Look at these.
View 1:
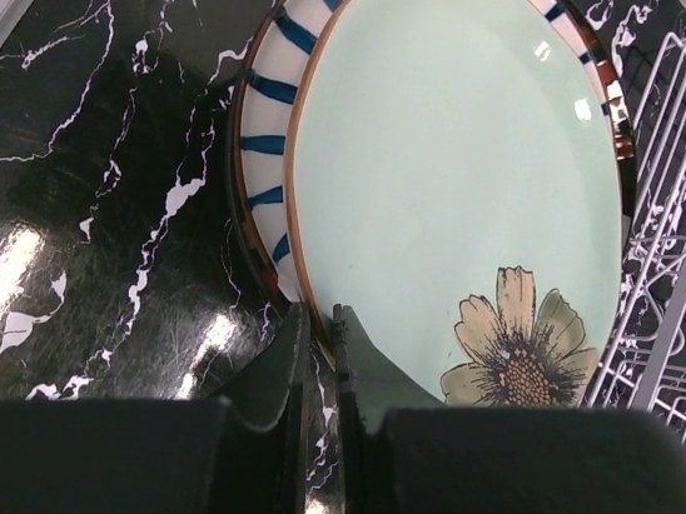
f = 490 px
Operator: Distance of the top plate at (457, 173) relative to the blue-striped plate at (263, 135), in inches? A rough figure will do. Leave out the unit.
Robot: 4
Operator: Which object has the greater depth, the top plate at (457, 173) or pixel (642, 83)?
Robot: pixel (642, 83)
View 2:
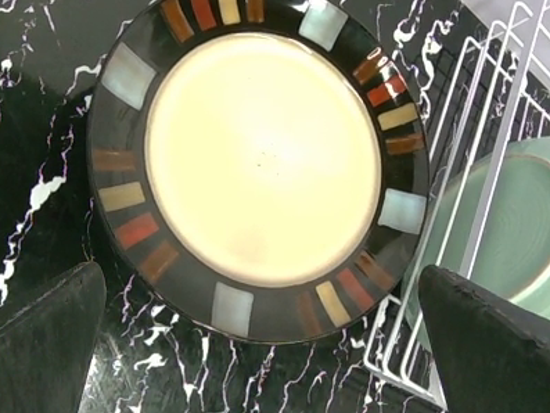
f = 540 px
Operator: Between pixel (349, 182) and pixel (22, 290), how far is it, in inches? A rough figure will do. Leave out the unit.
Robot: 9
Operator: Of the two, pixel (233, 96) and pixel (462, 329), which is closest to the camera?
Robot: pixel (462, 329)
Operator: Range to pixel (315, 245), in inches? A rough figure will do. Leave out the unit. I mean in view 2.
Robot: 13
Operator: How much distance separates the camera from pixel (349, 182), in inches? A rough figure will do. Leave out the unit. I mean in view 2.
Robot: 14
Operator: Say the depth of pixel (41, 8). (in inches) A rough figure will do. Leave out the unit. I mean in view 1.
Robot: 10
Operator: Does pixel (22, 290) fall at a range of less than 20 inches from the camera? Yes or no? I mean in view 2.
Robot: Yes
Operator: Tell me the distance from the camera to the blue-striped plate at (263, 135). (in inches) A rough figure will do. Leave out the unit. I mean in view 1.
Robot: 7
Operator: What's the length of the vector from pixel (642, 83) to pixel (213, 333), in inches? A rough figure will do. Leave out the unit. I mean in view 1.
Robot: 17
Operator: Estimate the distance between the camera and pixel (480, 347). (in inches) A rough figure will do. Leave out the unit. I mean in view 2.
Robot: 4
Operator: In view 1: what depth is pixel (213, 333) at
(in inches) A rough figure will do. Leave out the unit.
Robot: 11
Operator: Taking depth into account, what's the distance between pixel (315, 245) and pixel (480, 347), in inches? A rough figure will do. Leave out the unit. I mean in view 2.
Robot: 9
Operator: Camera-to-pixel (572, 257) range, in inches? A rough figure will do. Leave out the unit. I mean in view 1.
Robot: 10
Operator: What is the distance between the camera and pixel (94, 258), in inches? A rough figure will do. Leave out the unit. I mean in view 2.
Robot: 14
